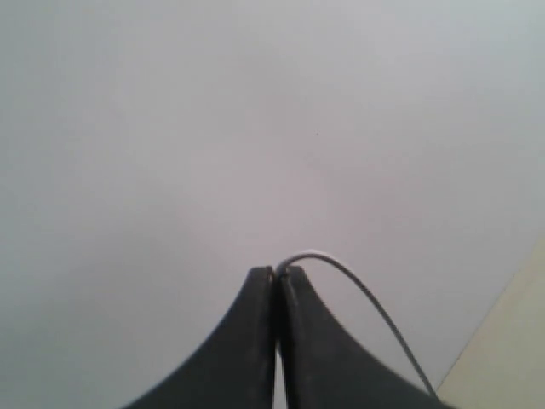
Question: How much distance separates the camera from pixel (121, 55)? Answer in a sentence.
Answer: Along the camera's viewing axis, pixel (121, 55) is 22.0 inches out.

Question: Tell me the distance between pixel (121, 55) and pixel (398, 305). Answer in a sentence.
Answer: Going straight from pixel (121, 55) to pixel (398, 305) covers 24.1 inches.

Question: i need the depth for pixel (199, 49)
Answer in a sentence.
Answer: Seen from the camera, pixel (199, 49) lies at a depth of 23.6 inches.

